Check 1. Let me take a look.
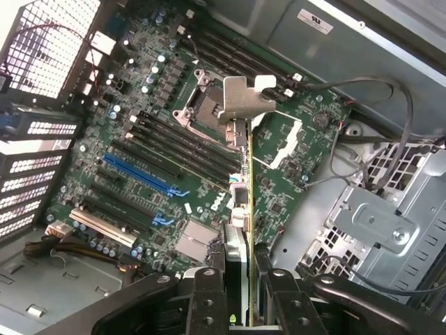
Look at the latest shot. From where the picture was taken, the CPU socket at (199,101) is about 33.5 cm away.
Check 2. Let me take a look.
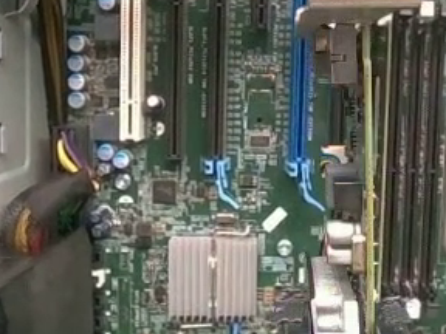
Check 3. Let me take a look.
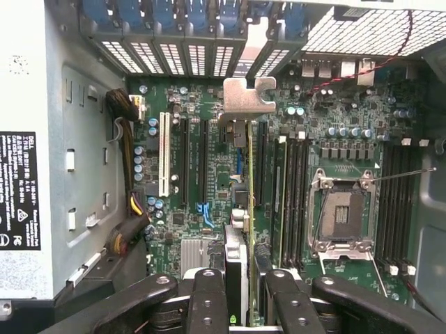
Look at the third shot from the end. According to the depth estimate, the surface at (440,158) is 27.6 cm from the camera.
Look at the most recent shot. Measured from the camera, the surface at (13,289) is 14.9 cm away.
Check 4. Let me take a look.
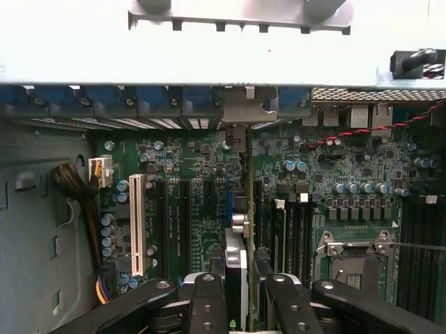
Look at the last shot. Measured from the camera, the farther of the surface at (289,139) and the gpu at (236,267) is the surface at (289,139).
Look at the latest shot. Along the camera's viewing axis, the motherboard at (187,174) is 24.0 cm out.
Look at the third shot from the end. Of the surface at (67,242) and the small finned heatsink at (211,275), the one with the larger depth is the small finned heatsink at (211,275).
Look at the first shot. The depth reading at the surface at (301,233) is 38.0 cm.
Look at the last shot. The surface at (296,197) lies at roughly 23.7 cm from the camera.
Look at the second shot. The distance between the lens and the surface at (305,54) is 29.6 cm.
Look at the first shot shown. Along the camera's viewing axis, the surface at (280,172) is 35.2 cm out.
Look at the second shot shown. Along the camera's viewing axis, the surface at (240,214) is 31.4 cm out.
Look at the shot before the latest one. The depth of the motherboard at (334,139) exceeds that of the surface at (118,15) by 13.1 cm.
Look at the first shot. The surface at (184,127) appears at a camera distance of 33.9 cm.
